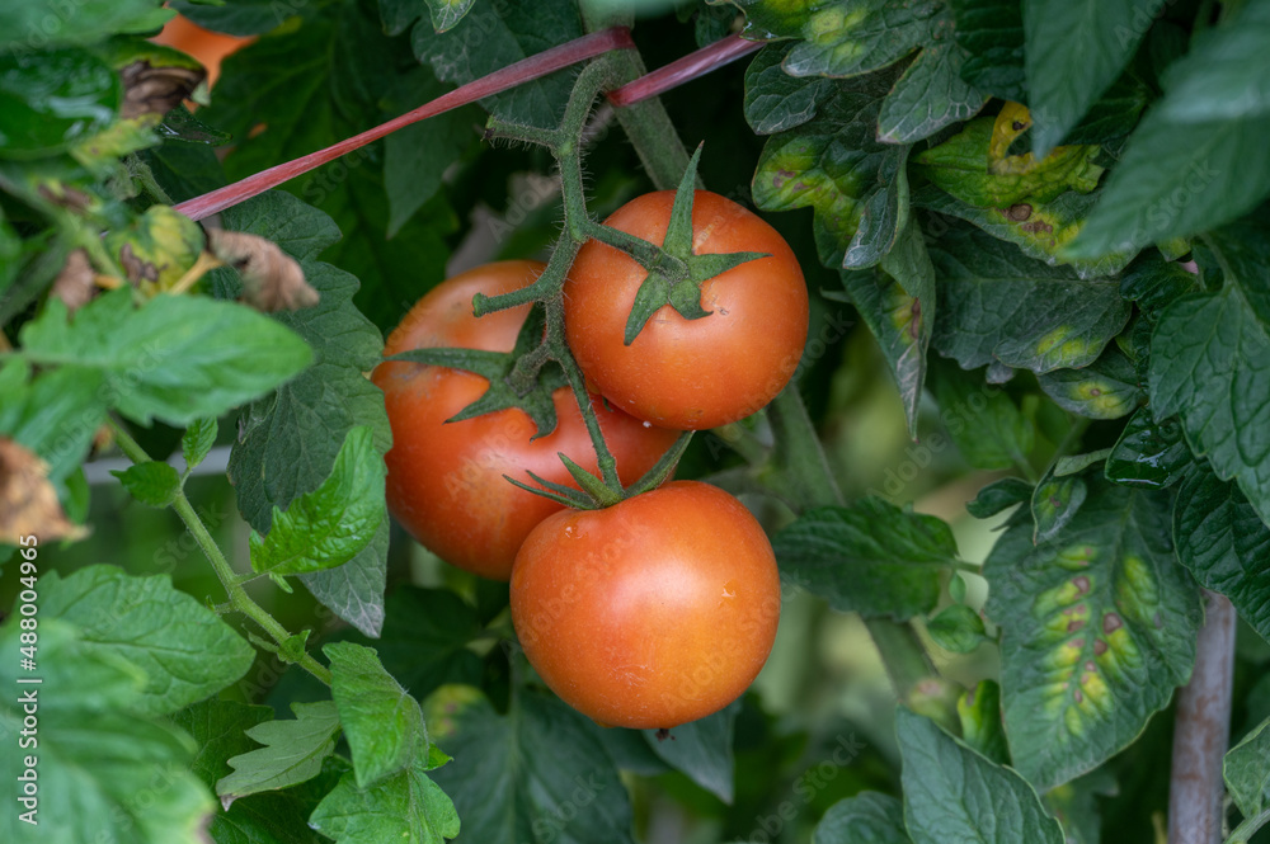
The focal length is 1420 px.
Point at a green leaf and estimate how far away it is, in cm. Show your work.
Position in the image: (314, 406)
Edge pixels: (291, 197), (340, 616)
Size in the image = √((340 − 291)² + (616 − 197)²) = 422 px
Actual size ≈ 10.1 cm
Depth = focal length × actual size ÷ size in the image = 1420 × 10.1 ÷ 422 = 34.0 cm
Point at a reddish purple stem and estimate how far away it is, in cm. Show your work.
Position in the image: (419, 114)
Edge pixels: (183, 213), (629, 31)
Size in the image = √((629 − 183)² + (213 − 31)²) = 482 px
Actual size ≈ 11.6 cm
Depth = focal length × actual size ÷ size in the image = 1420 × 11.6 ÷ 482 = 34.2 cm
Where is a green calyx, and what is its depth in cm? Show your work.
Position in the image: (676, 263)
Edge pixels: (628, 344), (699, 146)
Size in the image = √((699 − 628)² + (344 − 146)²) = 210 px
Actual size ≈ 4.8 cm
Depth = focal length × actual size ÷ size in the image = 1420 × 4.8 ÷ 210 = 32.5 cm
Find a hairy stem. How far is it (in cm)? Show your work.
Position in the image: (219, 560)
Edge pixels: (109, 423), (328, 684)
Size in the image = √((328 − 109)² + (684 − 423)²) = 341 px
Actual size ≈ 7.3 cm
Depth = focal length × actual size ÷ size in the image = 1420 × 7.3 ÷ 341 = 30.4 cm
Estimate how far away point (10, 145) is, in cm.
26.2
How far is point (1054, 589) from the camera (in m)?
0.38
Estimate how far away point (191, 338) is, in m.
0.25
